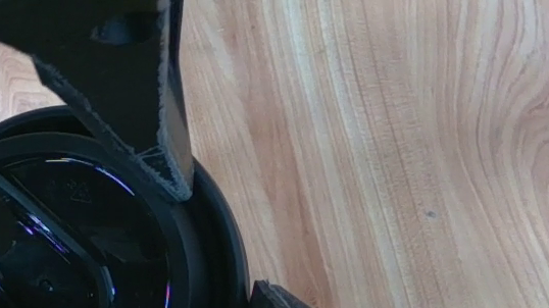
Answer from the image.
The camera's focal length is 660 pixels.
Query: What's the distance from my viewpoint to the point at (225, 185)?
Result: It's 248 millimeters away.
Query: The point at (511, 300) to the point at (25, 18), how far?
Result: It's about 213 millimeters.
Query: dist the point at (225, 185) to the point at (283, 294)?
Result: roughly 116 millimeters
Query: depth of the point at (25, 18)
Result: That's 60 millimeters.
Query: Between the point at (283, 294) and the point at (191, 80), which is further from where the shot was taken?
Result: Farther: the point at (191, 80)
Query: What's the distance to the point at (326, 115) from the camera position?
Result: The depth is 253 millimeters.
